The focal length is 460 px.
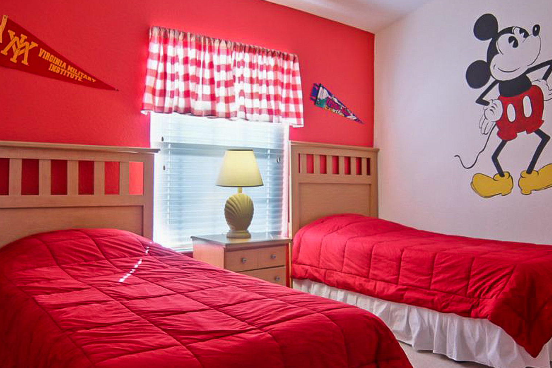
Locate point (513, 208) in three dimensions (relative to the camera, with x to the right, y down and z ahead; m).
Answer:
(1.75, 0.18, 3.46)

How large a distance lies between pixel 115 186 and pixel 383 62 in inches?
109

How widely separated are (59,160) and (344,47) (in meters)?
2.69

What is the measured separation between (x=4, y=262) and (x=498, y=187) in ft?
10.8

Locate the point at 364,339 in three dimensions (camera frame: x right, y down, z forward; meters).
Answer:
(0.29, 0.52, 1.55)

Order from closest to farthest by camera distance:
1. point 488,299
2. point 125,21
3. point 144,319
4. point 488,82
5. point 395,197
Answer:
point 144,319
point 488,299
point 125,21
point 488,82
point 395,197

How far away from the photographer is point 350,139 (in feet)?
14.2

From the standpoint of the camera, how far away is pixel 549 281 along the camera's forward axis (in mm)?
2369

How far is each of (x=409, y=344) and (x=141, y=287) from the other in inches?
68.4

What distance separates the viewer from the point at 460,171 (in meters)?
3.80

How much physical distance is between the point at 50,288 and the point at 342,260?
1.94 metres

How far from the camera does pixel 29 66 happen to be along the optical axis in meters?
2.68

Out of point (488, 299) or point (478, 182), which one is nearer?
point (488, 299)

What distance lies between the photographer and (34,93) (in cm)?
270

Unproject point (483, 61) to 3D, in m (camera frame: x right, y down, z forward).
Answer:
(1.61, -0.95, 3.66)

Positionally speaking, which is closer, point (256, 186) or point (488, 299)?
point (488, 299)

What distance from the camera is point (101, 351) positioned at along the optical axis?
3.92ft

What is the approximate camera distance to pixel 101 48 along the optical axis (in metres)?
2.94

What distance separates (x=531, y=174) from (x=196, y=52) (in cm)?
253

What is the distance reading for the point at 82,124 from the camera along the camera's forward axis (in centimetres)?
287

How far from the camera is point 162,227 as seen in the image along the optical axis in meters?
3.22

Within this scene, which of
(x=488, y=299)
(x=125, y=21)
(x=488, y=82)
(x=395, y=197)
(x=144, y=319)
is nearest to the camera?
(x=144, y=319)

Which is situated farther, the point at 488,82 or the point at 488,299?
the point at 488,82
